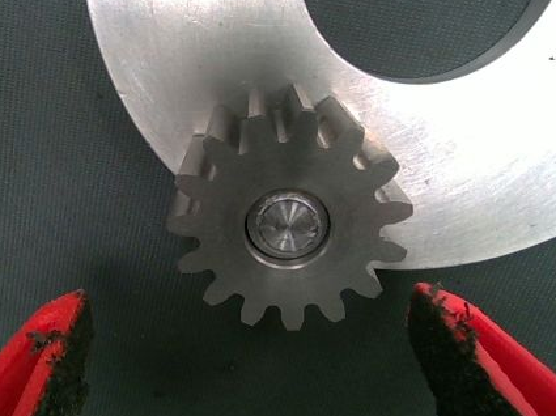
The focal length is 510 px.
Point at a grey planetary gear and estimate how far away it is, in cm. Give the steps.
Location: (288, 196)
Endpoints: (204, 134), (367, 296)
Size in pixels = sqrt((367 - 204)^2 + (296 - 134)^2) = 230 px
True size: about 3.9 cm
Distance = focal length * true size / size in pixels = 510 * 3.9 / 230 = 8.6 cm
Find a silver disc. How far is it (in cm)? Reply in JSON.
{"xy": [506, 148], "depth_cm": 10.5}
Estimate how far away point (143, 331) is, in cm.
13.3
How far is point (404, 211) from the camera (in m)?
0.08
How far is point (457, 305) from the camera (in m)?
0.09
